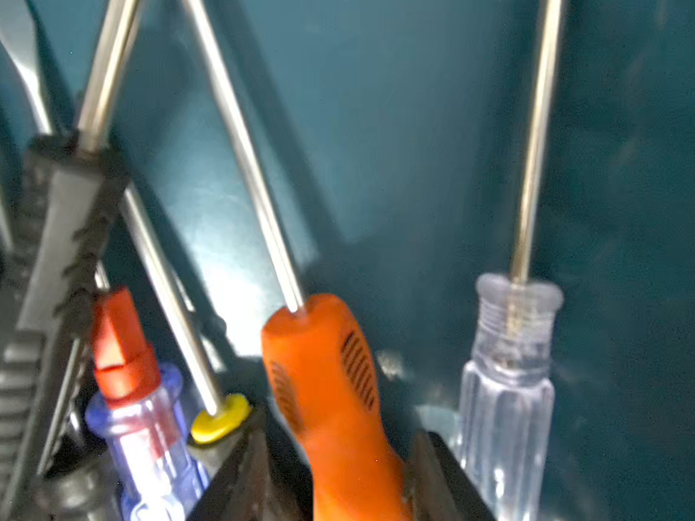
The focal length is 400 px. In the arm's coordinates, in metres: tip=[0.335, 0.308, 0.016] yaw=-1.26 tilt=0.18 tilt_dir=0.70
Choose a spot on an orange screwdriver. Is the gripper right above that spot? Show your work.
Orange screwdriver: at (319, 379)
Going straight down, the gripper lands at: (345, 453)
Error right in the image ≈ -0.006 m
Error up in the image ≈ 0.019 m
Image right, in the arm's axes = (cos(yaw), sin(yaw)) = (cos(-1.26), sin(-1.26)) = (0.306, -0.952)
Image up, in the arm's axes = (-sin(yaw), cos(yaw)) = (0.952, 0.306)
Move = error right × image right + error up × image up = -0.006 × (0.306, -0.952) + 0.019 × (0.952, 0.306) = (0.016, 0.012) m
New position = tip + move = (0.335, 0.308) + (0.016, 0.012) = (0.351, 0.320) m
Distance to move = √(0.016² + 0.012²) = 0.02000 m
Lined up (within 0.02 m)? 0.02000 ≥ 0.02, so no
